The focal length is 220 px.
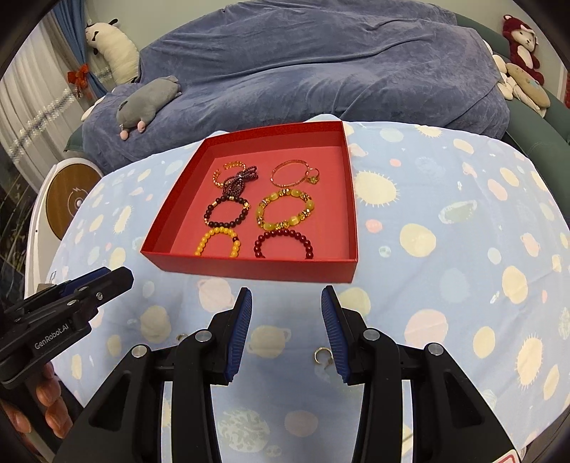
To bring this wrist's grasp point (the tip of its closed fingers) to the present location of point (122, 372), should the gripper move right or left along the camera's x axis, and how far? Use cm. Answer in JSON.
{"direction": "left", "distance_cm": 5.8}

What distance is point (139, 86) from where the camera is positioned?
3.200 feet

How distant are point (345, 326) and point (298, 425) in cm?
14.3

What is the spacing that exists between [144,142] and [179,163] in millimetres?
689

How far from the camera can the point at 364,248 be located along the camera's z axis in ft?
0.75

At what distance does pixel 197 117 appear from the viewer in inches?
30.37

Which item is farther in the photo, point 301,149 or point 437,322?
point 301,149

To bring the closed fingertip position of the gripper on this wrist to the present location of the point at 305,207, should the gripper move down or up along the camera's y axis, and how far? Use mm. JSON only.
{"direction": "up", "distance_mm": 78}

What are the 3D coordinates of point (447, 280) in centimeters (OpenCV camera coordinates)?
(17.2, 4.3, 18.7)

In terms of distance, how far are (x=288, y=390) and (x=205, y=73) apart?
1446 millimetres

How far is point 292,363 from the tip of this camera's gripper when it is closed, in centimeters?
9.1

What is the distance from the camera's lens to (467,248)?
0.20 m

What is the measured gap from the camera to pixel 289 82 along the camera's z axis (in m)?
0.71

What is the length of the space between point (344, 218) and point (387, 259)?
71 millimetres

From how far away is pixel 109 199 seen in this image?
0.42 meters

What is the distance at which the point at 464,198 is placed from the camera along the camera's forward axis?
236mm

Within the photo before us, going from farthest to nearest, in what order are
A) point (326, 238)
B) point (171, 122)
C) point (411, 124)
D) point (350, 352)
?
point (171, 122)
point (411, 124)
point (326, 238)
point (350, 352)

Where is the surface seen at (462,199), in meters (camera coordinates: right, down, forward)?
(0.251, -0.057, 0.236)

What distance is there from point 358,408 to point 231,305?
6.46 inches

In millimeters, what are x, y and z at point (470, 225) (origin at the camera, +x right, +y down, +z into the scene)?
(237, -18, 212)

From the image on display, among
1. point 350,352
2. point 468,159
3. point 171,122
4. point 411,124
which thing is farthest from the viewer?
point 171,122

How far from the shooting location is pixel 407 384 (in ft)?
0.46

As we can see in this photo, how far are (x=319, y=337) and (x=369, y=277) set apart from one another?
0.256ft

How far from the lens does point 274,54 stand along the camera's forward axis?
2.748 feet

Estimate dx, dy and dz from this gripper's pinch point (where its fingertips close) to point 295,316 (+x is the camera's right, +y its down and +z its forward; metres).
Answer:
(0.008, 0.037, 0.076)

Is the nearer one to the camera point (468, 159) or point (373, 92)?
point (468, 159)

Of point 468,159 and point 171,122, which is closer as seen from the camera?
point 468,159
